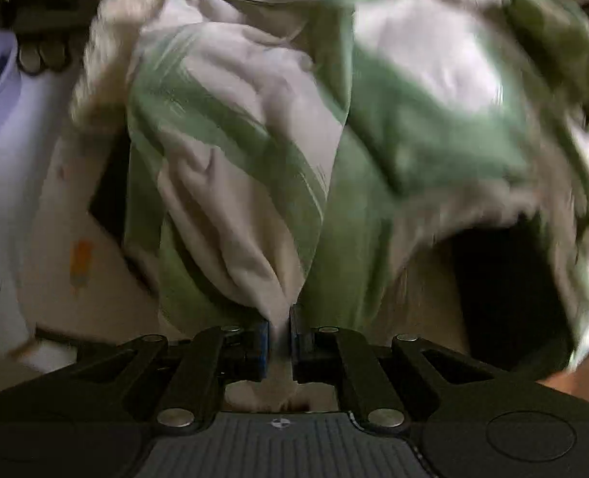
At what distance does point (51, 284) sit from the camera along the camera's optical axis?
28.5 cm

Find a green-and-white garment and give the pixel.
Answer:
(327, 112)

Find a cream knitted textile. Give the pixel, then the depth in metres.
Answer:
(110, 30), 0.262 metres

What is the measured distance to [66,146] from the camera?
0.32 meters

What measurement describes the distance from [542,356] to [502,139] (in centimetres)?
18.9

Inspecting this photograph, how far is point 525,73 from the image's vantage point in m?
0.20

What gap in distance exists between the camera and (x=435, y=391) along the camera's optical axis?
0.07m

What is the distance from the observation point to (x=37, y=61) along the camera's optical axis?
2.836ft

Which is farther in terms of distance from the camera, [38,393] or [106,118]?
[106,118]

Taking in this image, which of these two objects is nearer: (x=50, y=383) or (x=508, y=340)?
(x=50, y=383)

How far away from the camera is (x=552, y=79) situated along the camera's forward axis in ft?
0.70

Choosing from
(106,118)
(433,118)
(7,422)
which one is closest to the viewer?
(7,422)

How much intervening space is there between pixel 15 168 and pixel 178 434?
1124 mm

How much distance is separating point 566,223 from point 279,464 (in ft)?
0.87

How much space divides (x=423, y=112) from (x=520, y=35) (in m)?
0.15

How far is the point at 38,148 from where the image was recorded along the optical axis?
2.729ft

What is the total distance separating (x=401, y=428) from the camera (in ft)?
0.19

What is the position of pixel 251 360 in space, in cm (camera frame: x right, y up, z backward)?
(-1.2, -3.4, -9.6)

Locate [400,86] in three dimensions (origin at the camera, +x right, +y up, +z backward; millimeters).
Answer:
(58, 81, -174)
